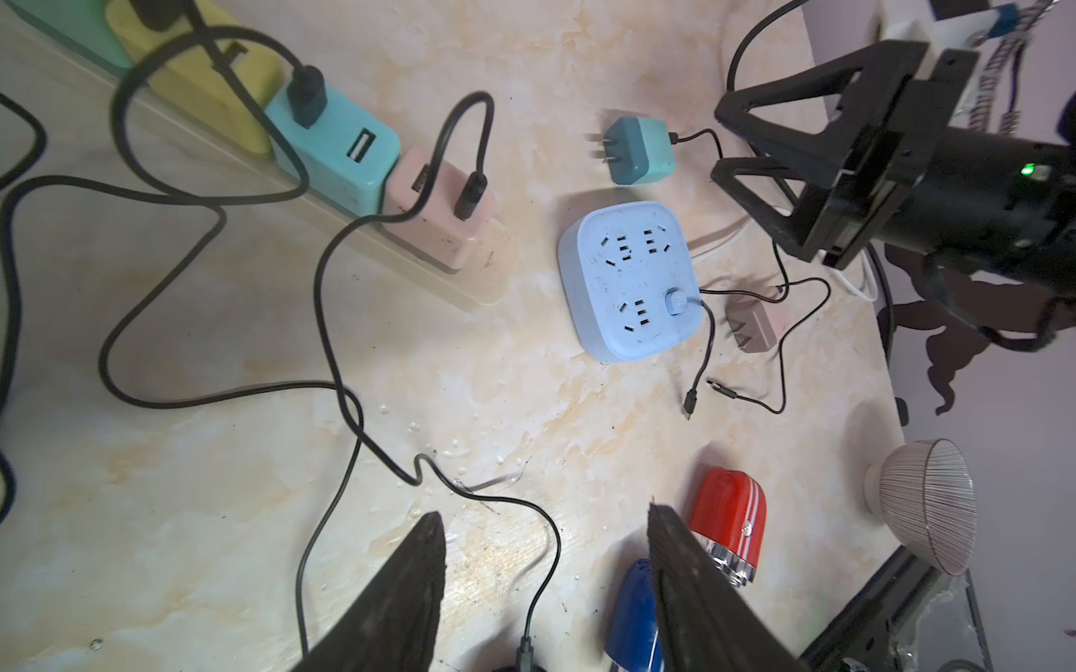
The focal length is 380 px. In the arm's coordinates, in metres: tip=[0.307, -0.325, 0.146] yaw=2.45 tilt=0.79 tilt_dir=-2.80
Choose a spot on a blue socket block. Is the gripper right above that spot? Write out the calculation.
Blue socket block: pixel (631, 279)
Spot straight below the gripper: (434, 463)
Error right in the image ≈ 0.117 m
Error up in the image ≈ 0.106 m
Image right, in the arm's axes = (cos(yaw), sin(yaw)) = (cos(2.45), sin(2.45)) = (-0.770, 0.638)
Image up, in the arm's axes = (-sin(yaw), cos(yaw)) = (-0.638, -0.770)
Move = error right * image right + error up * image up = 0.117 * (-0.770, 0.638) + 0.106 * (-0.638, -0.770) = (-0.158, -0.007) m
New position = tip + move = (0.307, -0.325) + (-0.158, -0.007) = (0.149, -0.332) m
Distance to move = sqrt((-0.158)^2 + (-0.007)^2) = 0.158 m
Lined up (within 0.02 m)? 0.158 >= 0.02, so no
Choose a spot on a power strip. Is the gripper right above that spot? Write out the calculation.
Power strip: pixel (458, 285)
Spot straight below the gripper: (434, 463)
Error right in the image ≈ 0.002 m
Error up in the image ≈ 0.089 m
Image right, in the arm's axes = (cos(yaw), sin(yaw)) = (cos(2.45), sin(2.45)) = (-0.770, 0.638)
Image up, in the arm's axes = (-sin(yaw), cos(yaw)) = (-0.638, -0.770)
Move = error right * image right + error up * image up = 0.002 * (-0.770, 0.638) + 0.089 * (-0.638, -0.770) = (-0.058, -0.067) m
New position = tip + move = (0.307, -0.325) + (-0.058, -0.067) = (0.249, -0.392) m
Distance to move = sqrt((-0.058)^2 + (-0.067)^2) = 0.089 m
Lined up (within 0.02 m)? 0.089 >= 0.02, so no
